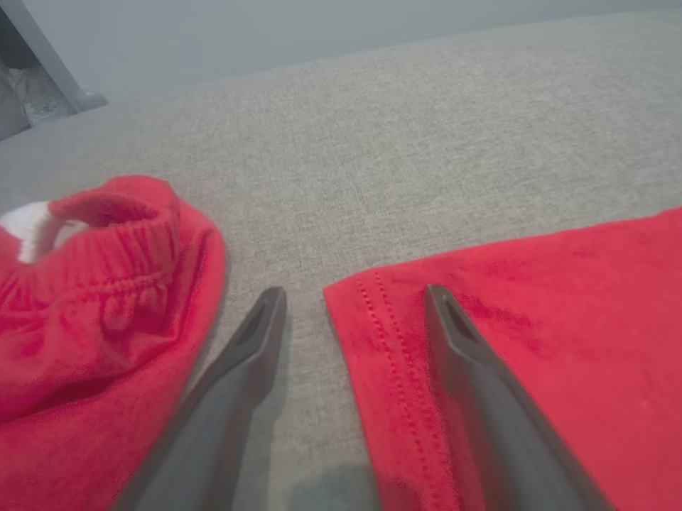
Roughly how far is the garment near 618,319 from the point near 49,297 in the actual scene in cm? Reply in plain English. Approximately 15.7 cm.
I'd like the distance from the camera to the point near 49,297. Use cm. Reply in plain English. 9.2 cm, roughly.
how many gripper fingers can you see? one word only two
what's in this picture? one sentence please red fabric items lie on a grey woven surface, with an open gripper reaching in from the bottom.
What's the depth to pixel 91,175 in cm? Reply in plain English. 18.3 cm.
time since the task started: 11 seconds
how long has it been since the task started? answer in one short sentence it's been 11 seconds since the task started.
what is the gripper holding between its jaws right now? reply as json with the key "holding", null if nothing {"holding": null}
